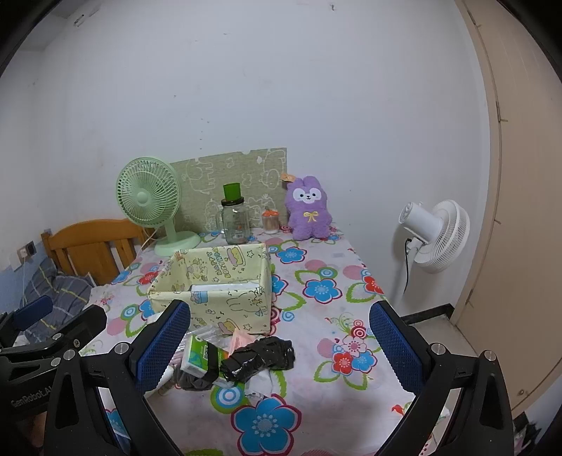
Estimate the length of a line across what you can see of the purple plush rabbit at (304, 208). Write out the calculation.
True size ≈ 12.0 cm
Edge pixels: (289, 211), (326, 205)
Size in the image = √((326 - 289)² + (211 - 205)²) = 37 px
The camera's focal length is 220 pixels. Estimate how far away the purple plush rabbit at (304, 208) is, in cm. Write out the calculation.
Depth = focal length · true size / size in the image = 220 · 12.0 / 37 = 71.4 cm
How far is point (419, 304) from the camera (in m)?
1.026
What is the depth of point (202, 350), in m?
0.241
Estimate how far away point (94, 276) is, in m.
0.838
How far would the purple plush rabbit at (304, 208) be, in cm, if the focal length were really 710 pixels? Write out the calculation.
Depth = focal length · true size / size in the image = 710 · 12.0 / 37 = 230.3 cm
